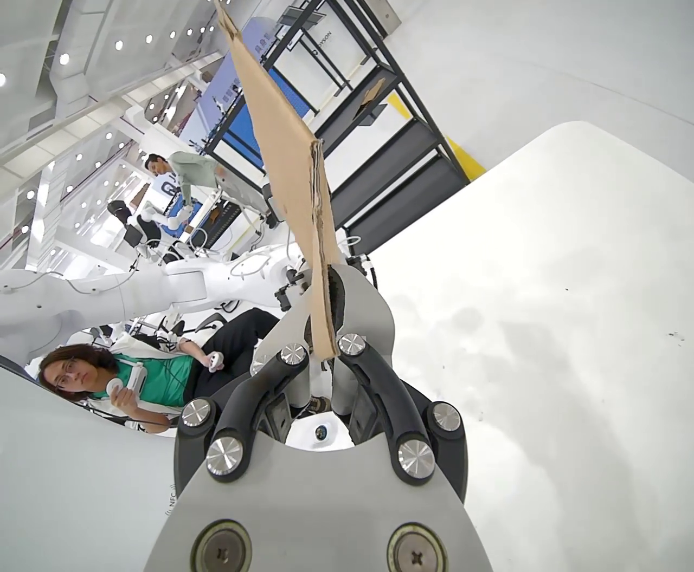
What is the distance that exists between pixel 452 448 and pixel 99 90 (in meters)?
6.231

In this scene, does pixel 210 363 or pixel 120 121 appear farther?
pixel 120 121

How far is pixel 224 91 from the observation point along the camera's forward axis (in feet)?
12.957

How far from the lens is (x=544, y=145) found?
0.420 meters

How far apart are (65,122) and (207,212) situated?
3038mm

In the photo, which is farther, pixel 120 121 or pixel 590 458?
pixel 120 121

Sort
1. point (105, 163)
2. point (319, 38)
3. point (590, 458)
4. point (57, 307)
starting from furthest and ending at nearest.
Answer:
point (105, 163)
point (319, 38)
point (57, 307)
point (590, 458)

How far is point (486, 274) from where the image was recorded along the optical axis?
404mm

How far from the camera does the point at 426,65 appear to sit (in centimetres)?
224.0

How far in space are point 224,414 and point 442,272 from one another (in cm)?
46.1

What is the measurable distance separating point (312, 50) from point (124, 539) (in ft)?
13.264

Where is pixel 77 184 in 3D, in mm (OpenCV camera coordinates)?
(-4347, -1507, 4211)

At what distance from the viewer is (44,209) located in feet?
12.192

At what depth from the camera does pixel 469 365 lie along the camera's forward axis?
363 millimetres

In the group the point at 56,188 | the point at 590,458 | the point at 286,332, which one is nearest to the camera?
the point at 286,332

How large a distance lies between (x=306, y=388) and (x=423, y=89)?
268.4 cm

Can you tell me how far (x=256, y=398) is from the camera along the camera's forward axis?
2.86 inches

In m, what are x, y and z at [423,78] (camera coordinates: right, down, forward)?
(0.798, -1.717, 2.189)

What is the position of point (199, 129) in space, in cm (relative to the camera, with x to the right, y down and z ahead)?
(-219.2, -235.7, 417.9)

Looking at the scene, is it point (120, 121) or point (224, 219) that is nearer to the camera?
point (224, 219)

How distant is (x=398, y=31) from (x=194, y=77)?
12.754ft

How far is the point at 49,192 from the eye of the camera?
3.643 meters

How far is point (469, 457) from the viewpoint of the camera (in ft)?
1.015
